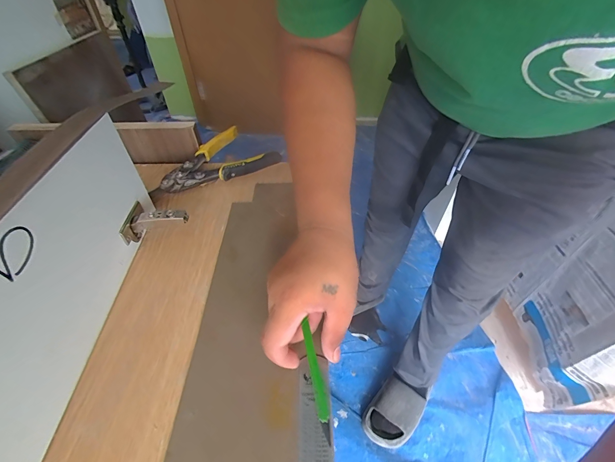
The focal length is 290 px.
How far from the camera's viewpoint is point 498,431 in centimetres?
75.7

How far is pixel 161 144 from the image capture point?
51.3cm

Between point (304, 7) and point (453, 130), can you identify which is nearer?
point (304, 7)

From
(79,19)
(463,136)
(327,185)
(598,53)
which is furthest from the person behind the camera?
(79,19)

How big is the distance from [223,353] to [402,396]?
668 mm

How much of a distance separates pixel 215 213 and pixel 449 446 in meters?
0.834

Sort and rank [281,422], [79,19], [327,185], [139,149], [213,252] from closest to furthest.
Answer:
[281,422]
[327,185]
[213,252]
[139,149]
[79,19]

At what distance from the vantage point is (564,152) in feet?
1.250

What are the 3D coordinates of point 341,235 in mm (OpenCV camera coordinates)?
(33, 4, 278)

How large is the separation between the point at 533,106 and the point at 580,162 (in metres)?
0.200

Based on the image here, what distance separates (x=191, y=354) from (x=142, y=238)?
19.1 cm

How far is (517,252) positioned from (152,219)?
21.98 inches

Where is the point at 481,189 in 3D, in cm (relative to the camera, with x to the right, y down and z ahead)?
(28.6, -6.8, 47.0)

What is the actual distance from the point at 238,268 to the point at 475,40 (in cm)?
31.4

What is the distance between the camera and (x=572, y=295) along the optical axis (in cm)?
70.6

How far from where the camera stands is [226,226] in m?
0.411

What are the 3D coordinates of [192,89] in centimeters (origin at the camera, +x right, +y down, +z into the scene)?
(-68.1, -83.0, 168.5)

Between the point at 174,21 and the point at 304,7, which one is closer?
the point at 304,7

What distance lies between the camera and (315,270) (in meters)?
0.252

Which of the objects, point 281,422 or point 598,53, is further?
point 281,422

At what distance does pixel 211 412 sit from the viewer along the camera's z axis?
0.256 m

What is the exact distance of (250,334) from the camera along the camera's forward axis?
0.303 meters

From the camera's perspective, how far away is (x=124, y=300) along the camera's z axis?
33.4cm
